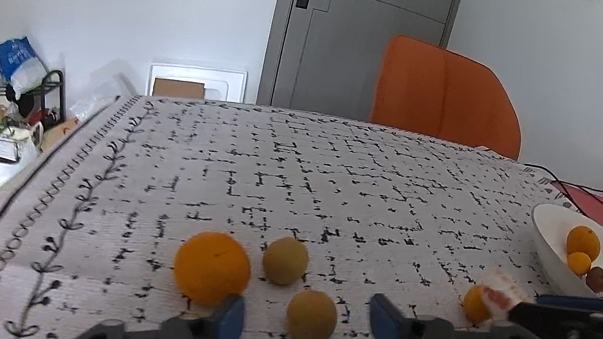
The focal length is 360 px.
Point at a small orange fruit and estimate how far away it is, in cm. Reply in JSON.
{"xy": [212, 267], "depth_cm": 16.4}
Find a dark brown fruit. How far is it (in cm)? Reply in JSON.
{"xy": [596, 280], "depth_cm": 25.4}
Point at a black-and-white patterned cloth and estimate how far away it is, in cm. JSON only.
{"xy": [401, 215], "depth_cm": 29.8}
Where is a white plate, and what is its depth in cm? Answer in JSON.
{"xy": [553, 222], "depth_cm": 31.8}
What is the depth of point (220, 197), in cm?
25.9
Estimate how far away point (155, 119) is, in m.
0.367
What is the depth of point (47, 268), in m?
0.160
